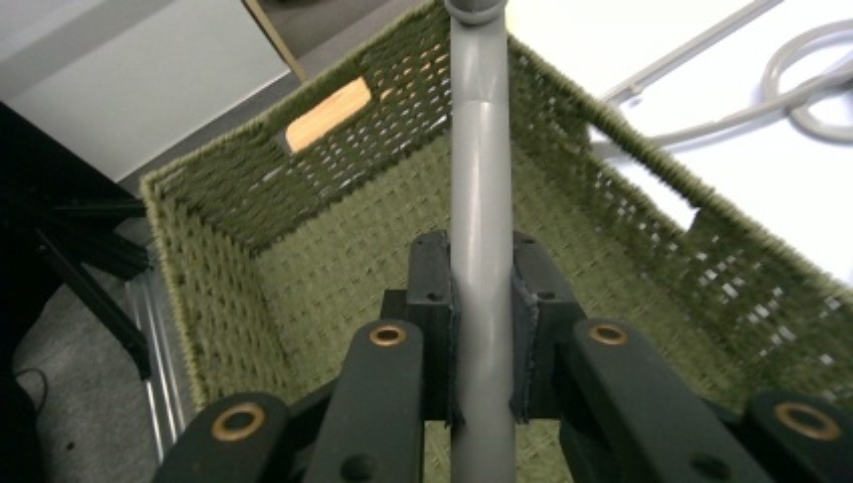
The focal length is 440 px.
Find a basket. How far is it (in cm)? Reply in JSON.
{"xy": [288, 226], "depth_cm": 38.7}
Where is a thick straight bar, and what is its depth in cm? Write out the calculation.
Position in the image: (481, 216)
Edges: (452, 241), (512, 241)
Size in the image = 512 - 452 = 60 px
Physical size ≈ 1.3 cm
Distance from the camera = focal length · physical size / size in the image = 440 · 1.3 / 60 = 9.5 cm
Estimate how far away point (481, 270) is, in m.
0.091
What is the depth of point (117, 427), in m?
1.008
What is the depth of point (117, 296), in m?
1.188
